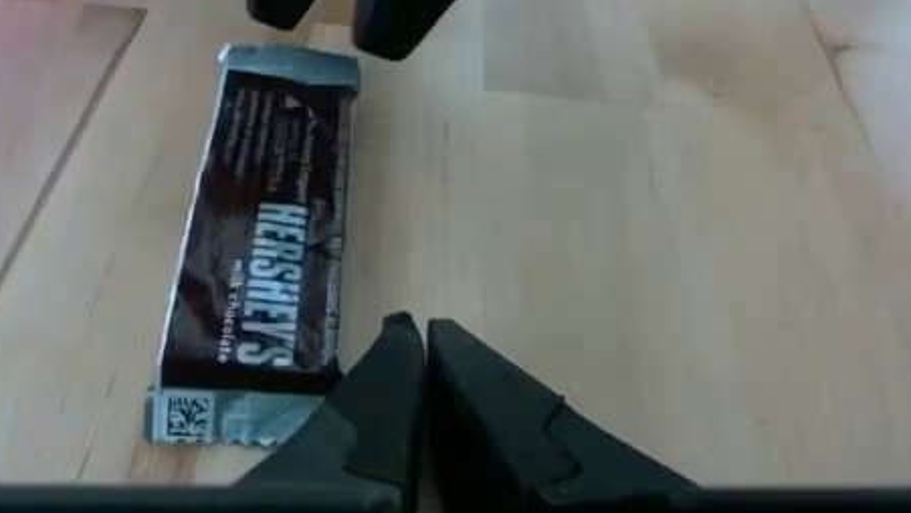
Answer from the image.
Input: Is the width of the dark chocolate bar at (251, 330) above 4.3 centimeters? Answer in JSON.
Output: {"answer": false}
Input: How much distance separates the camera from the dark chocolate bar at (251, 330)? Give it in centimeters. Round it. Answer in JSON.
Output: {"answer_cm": 10}
